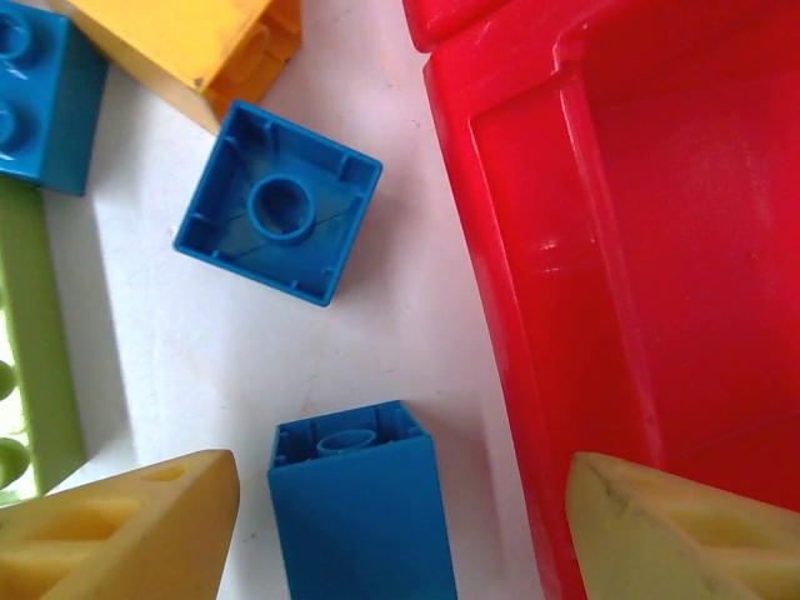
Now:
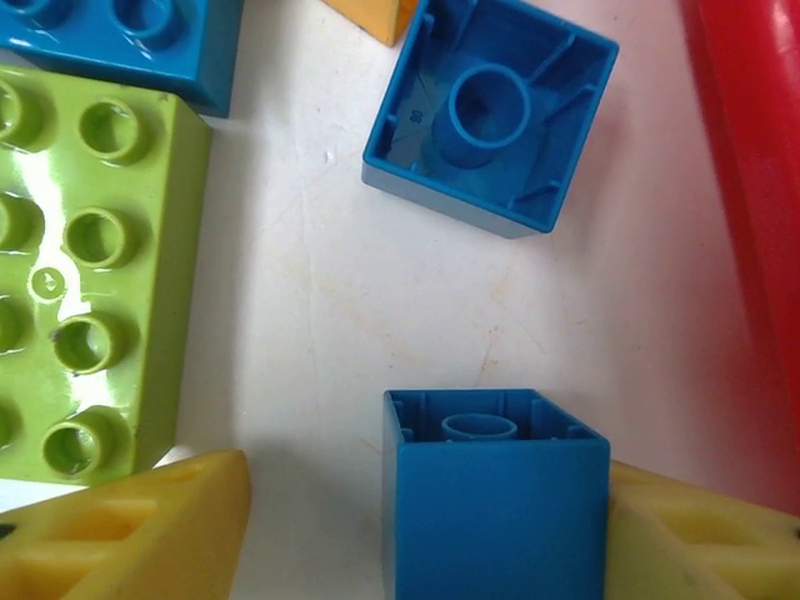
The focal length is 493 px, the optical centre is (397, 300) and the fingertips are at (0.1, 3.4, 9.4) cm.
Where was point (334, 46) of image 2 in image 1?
[179, 140]
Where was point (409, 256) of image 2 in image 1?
[241, 315]
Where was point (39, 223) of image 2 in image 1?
out of view
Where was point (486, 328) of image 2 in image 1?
[307, 375]
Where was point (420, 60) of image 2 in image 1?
[237, 164]
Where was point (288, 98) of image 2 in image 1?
[138, 180]
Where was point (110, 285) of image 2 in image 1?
out of view
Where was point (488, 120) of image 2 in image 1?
[296, 211]
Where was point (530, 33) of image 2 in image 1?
[318, 149]
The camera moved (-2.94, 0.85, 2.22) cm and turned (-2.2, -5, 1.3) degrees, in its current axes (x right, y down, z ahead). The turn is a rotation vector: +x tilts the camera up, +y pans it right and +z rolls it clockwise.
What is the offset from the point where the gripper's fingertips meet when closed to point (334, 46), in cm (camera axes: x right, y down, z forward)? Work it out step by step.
Same point in image 1: (179, 140)
Lens distortion: small
With the camera's turn undone = (179, 140) rotated by (2.2, 5, -1.3) degrees = (223, 129)
Parallax in x = 223 − 334 = -111 px
Pixels from centre = 223 − 397 = -174 px
Depth = (focal length × move right − pixels from centre × move ahead) / parallax = (493 × (-2.94) − (-174) × 2.22) / (-111) = (-1449.42 − (-386.28)) / (-111) = -1063.14 / (-111) = 9.6 cm
Right of the camera = (x − centre x) × depth / focal length = (334 − 397) × 9.6 / 493 = -1.2 cm
Down from the camera = (y − centre y) × depth / focal length = (46 − 300) × 9.6 / 493 = -4.9 cm
Offset = (right, down, depth) − fingertips = (-1.2, -4.9, 9.6) − (0.1, 3.4, 9.4) = (-1.3, -8.3, 0.2) cm
Between the fingers? no
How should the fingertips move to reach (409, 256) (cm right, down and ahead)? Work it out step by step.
Same point in image 1: (241, 315)
Lens distortion: small
With the camera's turn undone = (241, 315) rotated by (2.2, 5, -1.3) degrees = (287, 299)
Parallax in x = 287 − 409 = -122 px
Pixels from centre = 287 − 397 = -110 px
Depth = (focal length × move right − pixels from centre × move ahead) / parallax = (493 × (-2.94) − (-110) × 2.22) / (-122) = (-1449.42 − (-244.2)) / (-122) = -1205.22 / (-122) = 9.9 cm
Right of the camera = (x − centre x) × depth / focal length = (409 − 397) × 9.9 / 493 = 0.2 cm
Down from the camera = (y − centre y) × depth / focal length = (256 − 300) × 9.9 / 493 = -0.9 cm
Offset = (right, down, depth) − fingertips = (0.2, -0.9, 9.9) − (0.1, 3.4, 9.4) = (0.1, -4.3, 0.5) cm
Between the fingers? no
